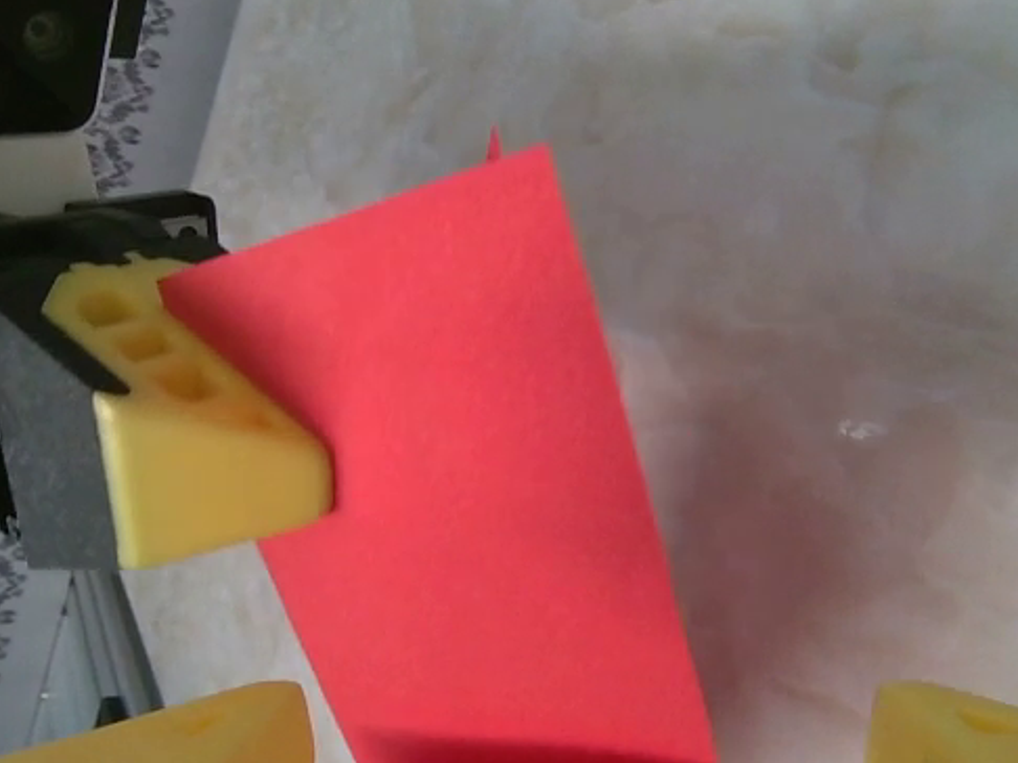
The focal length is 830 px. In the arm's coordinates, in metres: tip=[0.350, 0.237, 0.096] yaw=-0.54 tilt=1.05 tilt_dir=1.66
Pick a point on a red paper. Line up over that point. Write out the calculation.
Red paper: at (482, 602)
Where the gripper would land: (926, 707)
Gap right in the image ≈ -0.036 m
Gap up in the image ≈ 0.017 m
Image right, in the arm's axes = (cos(yaw), sin(yaw)) = (cos(-0.54), sin(-0.54)) = (0.858, -0.514)
Image up, in the arm's axes = (-sin(yaw), cos(yaw)) = (0.514, 0.858)
Move = gap right × image right + gap up × image up = -0.036 × (0.858, -0.514) + 0.017 × (0.514, 0.858) = (-0.022, 0.033) m
New position = tip + move = (0.350, 0.237) + (-0.022, 0.033) = (0.328, 0.270) m
Distance to move = √((-0.022)² + 0.033²) = 0.040 m
Lined up already (within 0.02 m)? 0.040 ≥ 0.02, so no
